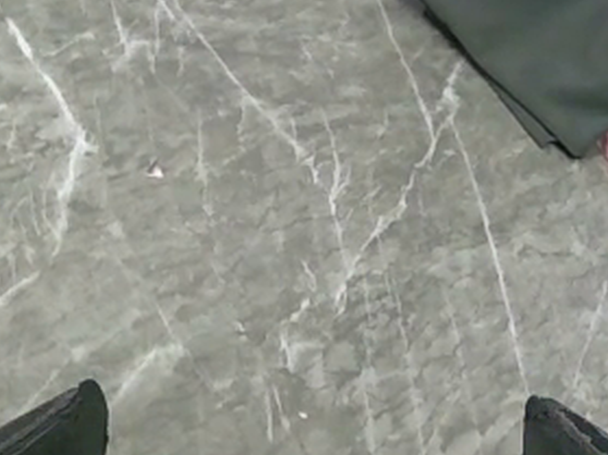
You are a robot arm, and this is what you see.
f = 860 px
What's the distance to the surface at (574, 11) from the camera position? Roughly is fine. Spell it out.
Fifty-eight centimetres.
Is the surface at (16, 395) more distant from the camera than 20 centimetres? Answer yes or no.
Yes.
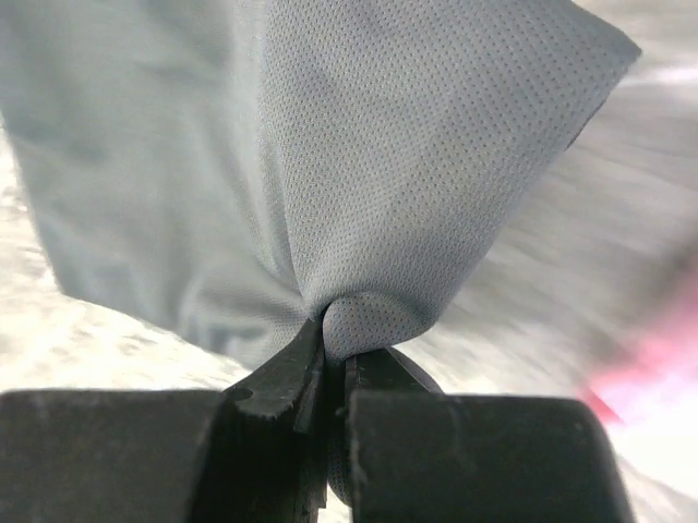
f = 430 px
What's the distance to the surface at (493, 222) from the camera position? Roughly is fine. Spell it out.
Ten centimetres.
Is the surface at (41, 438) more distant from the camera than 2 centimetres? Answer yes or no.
Yes.
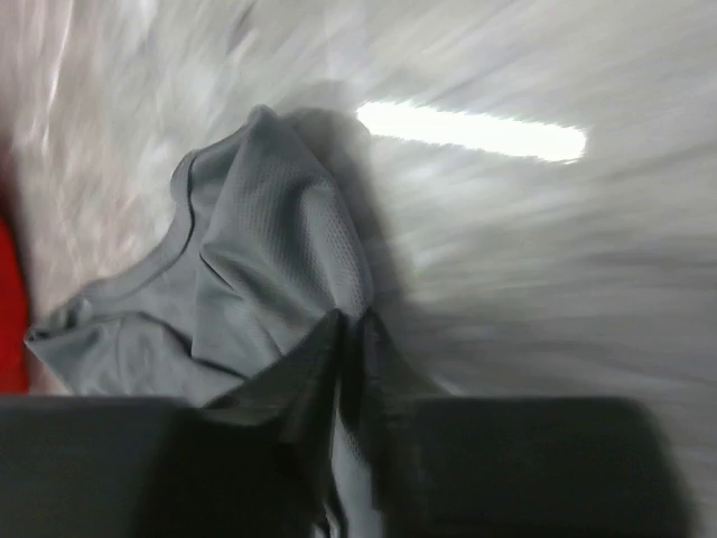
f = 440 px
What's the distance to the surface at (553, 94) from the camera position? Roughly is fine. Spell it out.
Ten centimetres.
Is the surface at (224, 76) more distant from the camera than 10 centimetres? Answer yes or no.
Yes.
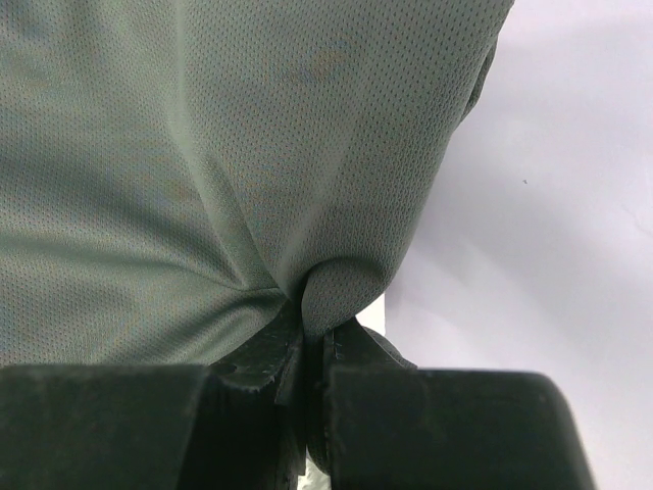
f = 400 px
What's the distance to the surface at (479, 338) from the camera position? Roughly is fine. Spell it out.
Twenty-three centimetres.
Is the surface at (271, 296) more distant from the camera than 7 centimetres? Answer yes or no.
Yes.
